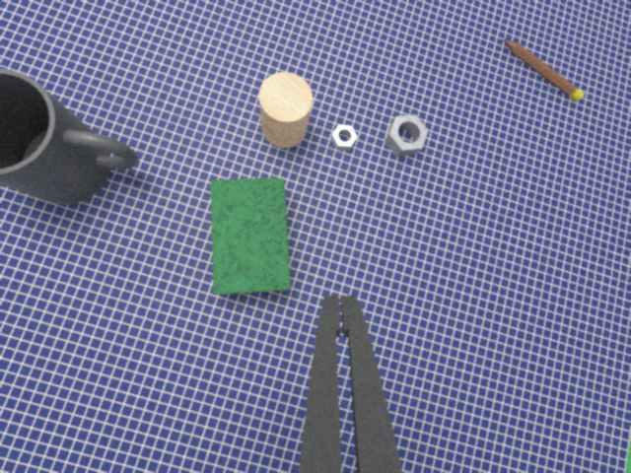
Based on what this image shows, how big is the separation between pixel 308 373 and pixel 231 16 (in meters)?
0.334

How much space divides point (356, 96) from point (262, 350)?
0.810 ft

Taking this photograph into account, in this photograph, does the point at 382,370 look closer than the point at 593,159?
Yes

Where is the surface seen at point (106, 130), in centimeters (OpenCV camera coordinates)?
(-18.0, -9.2, 30.7)

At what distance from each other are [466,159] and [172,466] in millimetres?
367

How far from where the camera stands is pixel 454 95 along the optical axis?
35.0 centimetres

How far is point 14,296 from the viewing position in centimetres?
28.0

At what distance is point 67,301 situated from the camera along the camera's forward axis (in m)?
0.284

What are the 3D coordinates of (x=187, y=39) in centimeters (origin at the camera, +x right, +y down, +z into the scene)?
(-11.8, -18.1, 32.7)

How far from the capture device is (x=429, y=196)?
332 millimetres

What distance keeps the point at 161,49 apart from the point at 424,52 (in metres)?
0.251

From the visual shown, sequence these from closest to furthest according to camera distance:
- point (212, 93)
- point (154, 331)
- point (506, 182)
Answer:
point (154, 331) < point (212, 93) < point (506, 182)

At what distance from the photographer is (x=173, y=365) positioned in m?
0.286

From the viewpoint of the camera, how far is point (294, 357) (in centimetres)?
29.7

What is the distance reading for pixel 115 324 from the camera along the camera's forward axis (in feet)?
0.936

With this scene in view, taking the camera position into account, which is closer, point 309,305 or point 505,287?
point 309,305

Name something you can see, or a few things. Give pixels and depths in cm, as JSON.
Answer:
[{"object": "nut", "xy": [346, 131], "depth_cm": 32.5}, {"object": "sponge", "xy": [249, 236], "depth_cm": 27.7}, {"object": "mug", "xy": [58, 154], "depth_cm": 23.5}, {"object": "cylinder", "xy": [285, 108], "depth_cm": 27.3}, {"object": "pencil", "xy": [544, 70], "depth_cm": 35.6}]

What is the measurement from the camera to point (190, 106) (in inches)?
12.52
